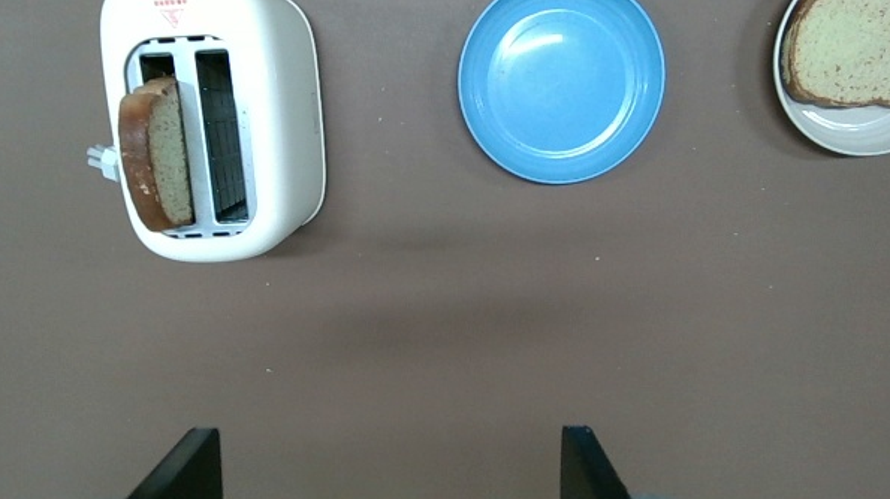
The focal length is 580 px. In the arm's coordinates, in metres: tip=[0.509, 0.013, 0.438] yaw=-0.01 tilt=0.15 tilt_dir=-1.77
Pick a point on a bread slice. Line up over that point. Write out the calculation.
Bread slice: at (150, 115)
Spot straight below the gripper: (431, 180)
Offset right in the image ≈ -0.181 m
Offset up in the image ≈ 0.080 m
Image right, in the arm's axes = (cos(yaw), sin(yaw)) = (cos(-0.01), sin(-0.01)) = (1.000, -0.010)
Image up, in the arm's axes = (-sin(yaw), cos(yaw)) = (0.010, 1.000)
Move = offset right × image right + offset up × image up = -0.181 × (1.000, -0.010) + 0.080 × (0.010, 1.000) = (-0.180, 0.082) m
New position = tip + move = (0.509, 0.013) + (-0.180, 0.082) = (0.329, 0.095) m
Distance to move = √((-0.180)² + 0.082²) = 0.198 m
Lined up before the move (within 0.02 m)? 0.198 ≥ 0.02, so no
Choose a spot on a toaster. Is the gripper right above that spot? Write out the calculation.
Toaster: at (201, 26)
Spot straight below the gripper: (431, 180)
Offset right in the image ≈ -0.158 m
Offset up in the image ≈ 0.141 m
Image right, in the arm's axes = (cos(yaw), sin(yaw)) = (cos(-0.01), sin(-0.01)) = (1.000, -0.010)
Image up, in the arm's axes = (-sin(yaw), cos(yaw)) = (0.010, 1.000)
Move = offset right × image right + offset up × image up = -0.158 × (1.000, -0.010) + 0.141 × (0.010, 1.000) = (-0.157, 0.143) m
New position = tip + move = (0.509, 0.013) + (-0.157, 0.143) = (0.352, 0.156) m
Distance to move = √((-0.157)² + 0.143²) = 0.212 m
Lined up (within 0.02 m)? 0.212 ≥ 0.02, so no
